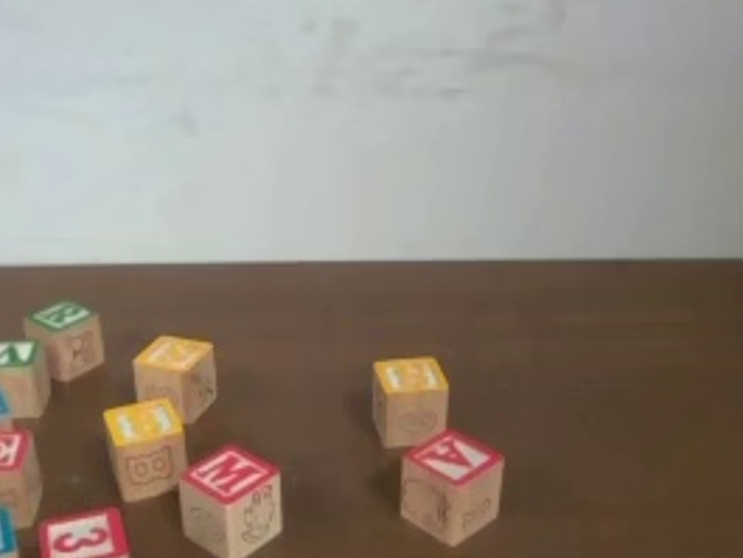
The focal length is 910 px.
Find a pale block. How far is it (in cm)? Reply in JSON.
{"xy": [231, 486], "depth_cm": 35.9}
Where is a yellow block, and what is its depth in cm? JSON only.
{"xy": [144, 424], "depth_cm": 39.9}
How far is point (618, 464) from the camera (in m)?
0.416
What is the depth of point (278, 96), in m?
0.573
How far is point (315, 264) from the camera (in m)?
0.624
